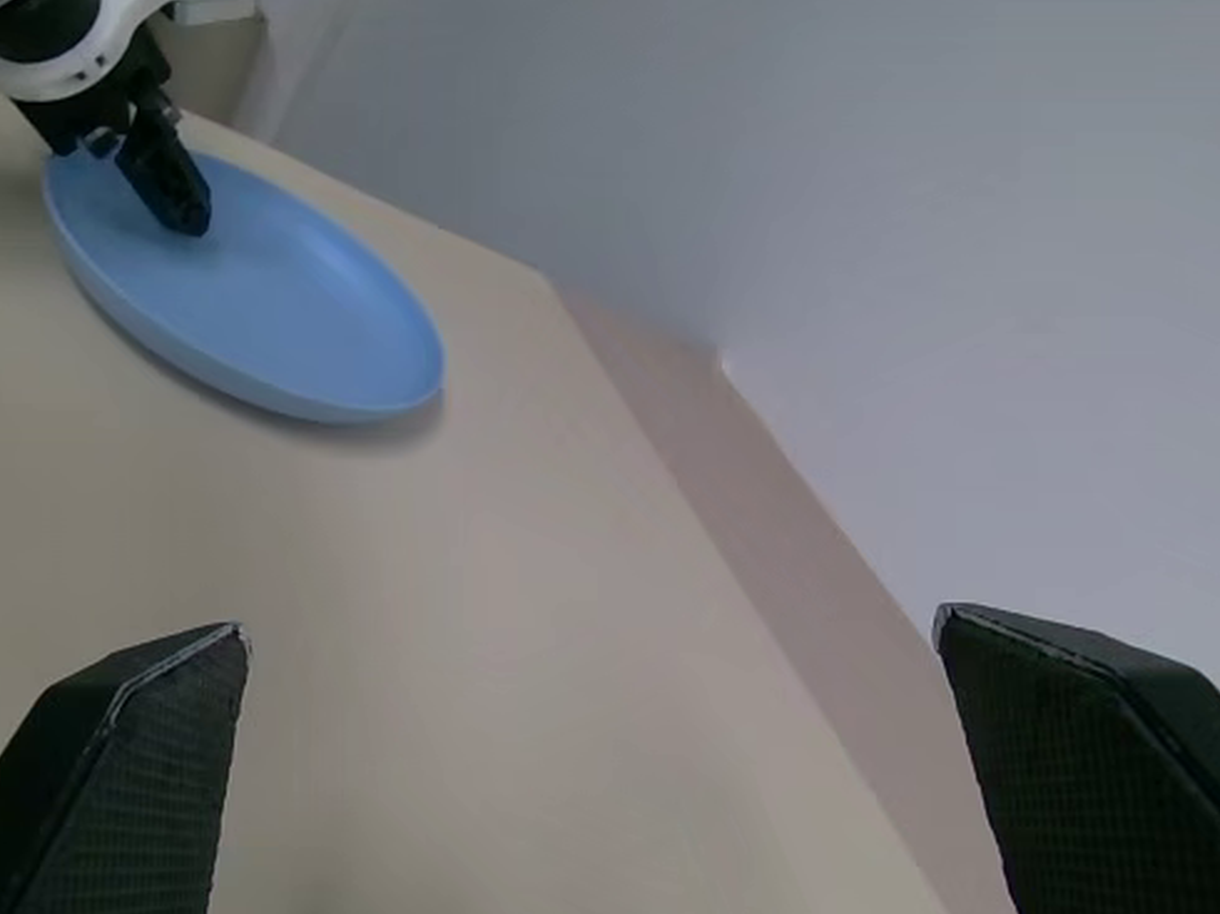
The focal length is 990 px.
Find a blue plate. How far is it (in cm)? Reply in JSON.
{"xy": [272, 307], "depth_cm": 46.6}
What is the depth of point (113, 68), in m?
0.363
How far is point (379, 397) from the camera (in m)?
0.458
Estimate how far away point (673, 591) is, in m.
0.519
